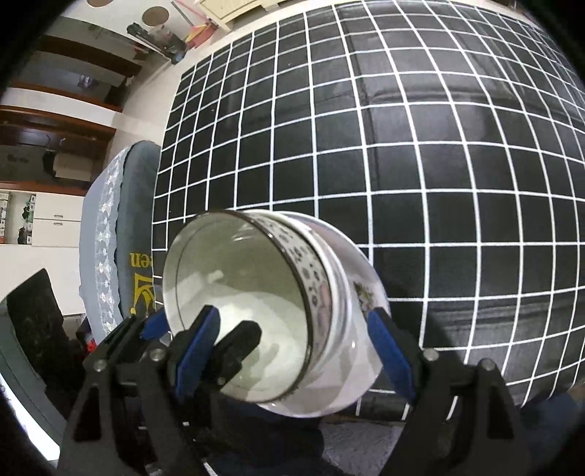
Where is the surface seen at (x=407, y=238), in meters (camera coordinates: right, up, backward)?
(0.110, 0.010, -0.193)

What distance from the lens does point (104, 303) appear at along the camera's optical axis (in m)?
0.491

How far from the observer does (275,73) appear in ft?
0.862

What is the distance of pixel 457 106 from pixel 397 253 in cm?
18.7

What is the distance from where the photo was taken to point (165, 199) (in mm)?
367

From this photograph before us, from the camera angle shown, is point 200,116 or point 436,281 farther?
point 200,116

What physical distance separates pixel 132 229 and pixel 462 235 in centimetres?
67.8

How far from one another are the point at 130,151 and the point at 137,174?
94 mm

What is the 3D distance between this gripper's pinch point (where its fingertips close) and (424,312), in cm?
14.0

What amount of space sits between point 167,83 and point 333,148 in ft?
6.746

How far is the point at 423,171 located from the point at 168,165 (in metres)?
0.425

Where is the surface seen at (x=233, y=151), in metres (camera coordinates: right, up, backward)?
(-0.083, 0.140, -0.291)

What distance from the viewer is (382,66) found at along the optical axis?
0.635 feet

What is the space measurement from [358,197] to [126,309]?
61.1 cm

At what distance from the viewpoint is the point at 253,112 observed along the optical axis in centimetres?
27.8

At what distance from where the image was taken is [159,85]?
1.399m

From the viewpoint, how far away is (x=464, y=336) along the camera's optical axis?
161 millimetres

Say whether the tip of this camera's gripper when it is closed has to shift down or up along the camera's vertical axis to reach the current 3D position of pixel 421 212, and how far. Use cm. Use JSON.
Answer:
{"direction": "up", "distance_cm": 7.2}

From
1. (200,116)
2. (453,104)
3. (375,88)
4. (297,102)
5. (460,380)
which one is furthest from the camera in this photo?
(200,116)

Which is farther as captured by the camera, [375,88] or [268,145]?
[268,145]

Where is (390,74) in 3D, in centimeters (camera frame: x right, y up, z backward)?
(11.9, 21.3, -19.0)

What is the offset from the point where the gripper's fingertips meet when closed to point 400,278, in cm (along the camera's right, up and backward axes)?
(10.3, 0.9, -6.7)

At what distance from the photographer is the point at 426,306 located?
183 millimetres

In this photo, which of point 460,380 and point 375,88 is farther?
point 375,88

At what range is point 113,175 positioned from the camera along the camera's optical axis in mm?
508

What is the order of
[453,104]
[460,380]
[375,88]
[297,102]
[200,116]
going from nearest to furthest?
[460,380] < [453,104] < [375,88] < [297,102] < [200,116]

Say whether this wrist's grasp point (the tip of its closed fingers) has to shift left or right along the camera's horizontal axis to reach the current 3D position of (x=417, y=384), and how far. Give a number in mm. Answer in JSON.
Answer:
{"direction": "right", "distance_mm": 44}
